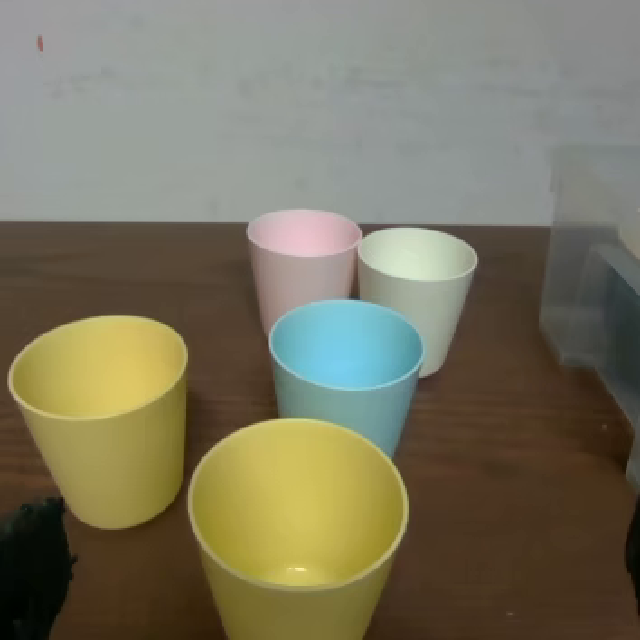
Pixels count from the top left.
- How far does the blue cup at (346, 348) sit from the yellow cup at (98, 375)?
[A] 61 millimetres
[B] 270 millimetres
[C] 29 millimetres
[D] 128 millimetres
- [D] 128 millimetres
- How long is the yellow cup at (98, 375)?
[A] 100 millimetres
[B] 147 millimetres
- [A] 100 millimetres
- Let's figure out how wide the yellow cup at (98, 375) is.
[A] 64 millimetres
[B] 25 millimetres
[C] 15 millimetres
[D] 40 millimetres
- [A] 64 millimetres
